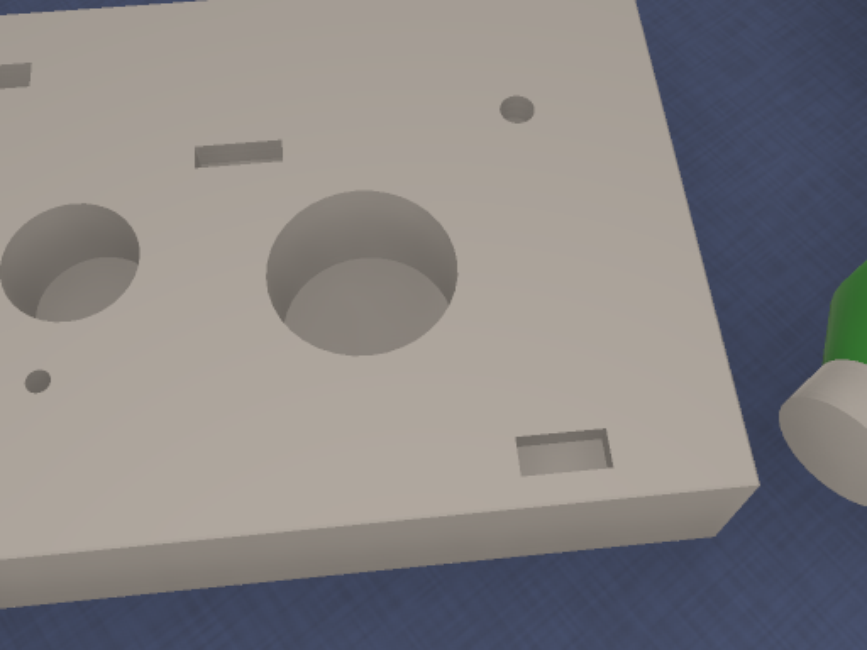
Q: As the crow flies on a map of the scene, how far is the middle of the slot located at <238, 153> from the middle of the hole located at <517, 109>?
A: About 66 millimeters
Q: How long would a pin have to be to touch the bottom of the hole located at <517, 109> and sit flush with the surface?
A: About 8 millimeters
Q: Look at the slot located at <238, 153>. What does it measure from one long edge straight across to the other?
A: About 6 millimeters
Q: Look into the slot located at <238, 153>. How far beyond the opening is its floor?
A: About 7 millimeters
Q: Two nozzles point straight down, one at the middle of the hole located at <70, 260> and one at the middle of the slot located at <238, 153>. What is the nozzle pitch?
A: About 45 millimeters
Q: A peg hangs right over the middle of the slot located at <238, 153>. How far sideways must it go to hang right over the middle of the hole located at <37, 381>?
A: About 68 millimeters
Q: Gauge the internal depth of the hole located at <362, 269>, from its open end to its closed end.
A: About 29 millimeters
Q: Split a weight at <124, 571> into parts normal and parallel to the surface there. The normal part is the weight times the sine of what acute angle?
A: About 0°
